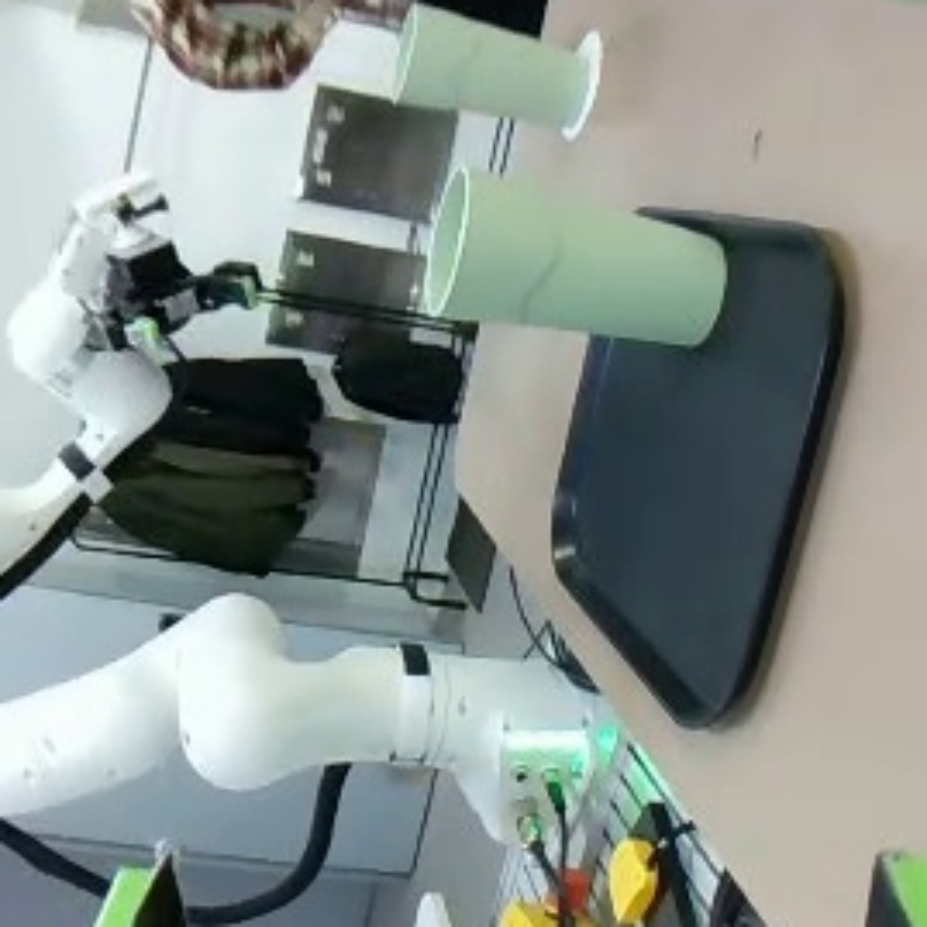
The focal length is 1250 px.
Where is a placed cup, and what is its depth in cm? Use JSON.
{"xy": [525, 253], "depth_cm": 65.0}
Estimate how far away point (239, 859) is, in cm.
461.5
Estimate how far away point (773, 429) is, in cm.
61.6
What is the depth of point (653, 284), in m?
0.679
